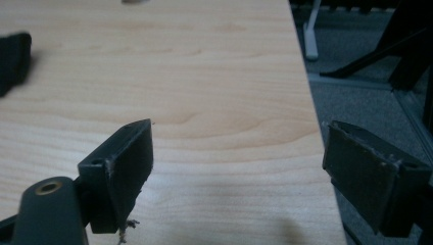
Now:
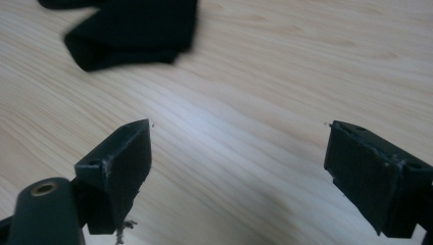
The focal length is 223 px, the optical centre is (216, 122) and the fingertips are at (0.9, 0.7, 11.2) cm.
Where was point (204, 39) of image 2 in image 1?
[41, 70]
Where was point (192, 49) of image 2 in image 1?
[27, 80]
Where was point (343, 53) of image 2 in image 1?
[164, 57]
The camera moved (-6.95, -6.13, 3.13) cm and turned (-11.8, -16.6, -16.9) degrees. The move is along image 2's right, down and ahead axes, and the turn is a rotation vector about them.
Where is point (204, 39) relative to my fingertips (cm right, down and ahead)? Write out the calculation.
Same point in image 1: (41, 70)
Lens distortion: small
With the camera's turn undone = (41, 70) rotated by (11.8, 16.6, 16.9) degrees = (144, -7)
Disparity in x = 144 - 204 = -60 px
Pixels from centre = 144 - 216 = -72 px
Depth = (focal length × move right - pixels from centre × move ahead) / disparity = (223 × (-6.95) - (-72) × 3.13) / (-60) = (-1549.85 - (-225.36)) / (-60) = -1324.49 / (-60) = 22.1 cm
Right of the camera = (x - centre x) × depth / focal length = (204 - 216) × 22.1 / 223 = -1.2 cm
Down from the camera = (y - centre y) × depth / focal length = (39 - 122) × 22.1 / 223 = -8.2 cm
Offset = (right, down, depth) - fingertips = (-1.2, -8.2, 22.1) - (0.9, 0.7, 11.2) = (-2.1, -8.9, 10.9) cm
Between the fingers? no
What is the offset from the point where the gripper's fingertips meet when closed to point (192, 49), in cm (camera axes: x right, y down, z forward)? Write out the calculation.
Same point in image 1: (27, 80)
Lens distortion: small
With the camera's turn undone = (27, 80) rotated by (11.8, 16.6, 16.9) degrees = (131, 1)
Disparity in x = 131 - 192 = -61 px
Pixels from centre = 131 - 216 = -85 px
Depth = (focal length × move right - pixels from centre × move ahead) / disparity = (223 × (-6.95) - (-85) × 3.13) / (-61) = (-1549.85 - (-266.05)) / (-61) = -1283.8 / (-61) = 21.0 cm
Right of the camera = (x - centre x) × depth / focal length = (192 - 216) × 21.0 / 223 = -2.3 cm
Down from the camera = (y - centre y) × depth / focal length = (49 - 122) × 21.0 / 223 = -6.9 cm
Offset = (right, down, depth) - fingertips = (-2.3, -6.9, 21.0) - (0.9, 0.7, 11.2) = (-3.2, -7.6, 9.8) cm
Between the fingers? no
